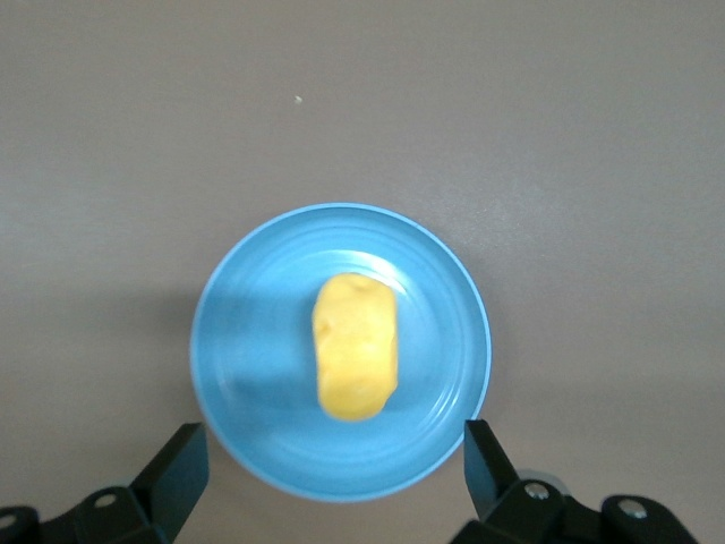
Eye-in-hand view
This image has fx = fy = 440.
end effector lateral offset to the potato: 0.3 in to the right
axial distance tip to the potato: 3.5 in
